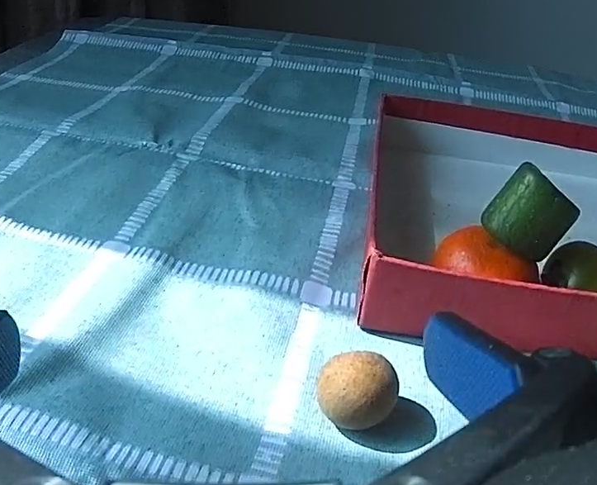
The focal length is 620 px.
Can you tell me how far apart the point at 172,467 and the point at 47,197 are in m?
0.18

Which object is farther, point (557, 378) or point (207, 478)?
point (207, 478)

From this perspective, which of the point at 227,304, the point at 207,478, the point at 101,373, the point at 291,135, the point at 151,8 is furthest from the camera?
the point at 151,8

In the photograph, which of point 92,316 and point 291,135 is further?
point 291,135

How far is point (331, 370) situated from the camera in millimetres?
192

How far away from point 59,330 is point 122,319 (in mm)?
25

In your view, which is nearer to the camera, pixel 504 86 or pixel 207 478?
pixel 207 478

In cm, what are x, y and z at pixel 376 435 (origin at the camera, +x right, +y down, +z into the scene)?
(2.7, 6.3, 19.5)

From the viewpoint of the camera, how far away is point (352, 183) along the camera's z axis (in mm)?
348

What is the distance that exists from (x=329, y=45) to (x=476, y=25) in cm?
66.8

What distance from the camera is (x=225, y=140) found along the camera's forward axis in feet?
1.24

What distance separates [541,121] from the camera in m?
0.38

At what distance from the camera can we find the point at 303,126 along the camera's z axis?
16.34 inches

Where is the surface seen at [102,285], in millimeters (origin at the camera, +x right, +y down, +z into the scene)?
(-79, 18, 241)

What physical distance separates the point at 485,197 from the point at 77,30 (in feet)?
1.60

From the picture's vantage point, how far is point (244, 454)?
0.18 m

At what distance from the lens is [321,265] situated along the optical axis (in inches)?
10.87

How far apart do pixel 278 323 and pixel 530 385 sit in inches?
6.03

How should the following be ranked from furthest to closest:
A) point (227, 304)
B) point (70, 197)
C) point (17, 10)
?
point (17, 10), point (70, 197), point (227, 304)

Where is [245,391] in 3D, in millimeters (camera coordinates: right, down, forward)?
(-17, 51, 205)

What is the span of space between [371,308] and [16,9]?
778mm

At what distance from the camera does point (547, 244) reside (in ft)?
0.75

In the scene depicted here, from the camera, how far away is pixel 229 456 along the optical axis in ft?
0.58
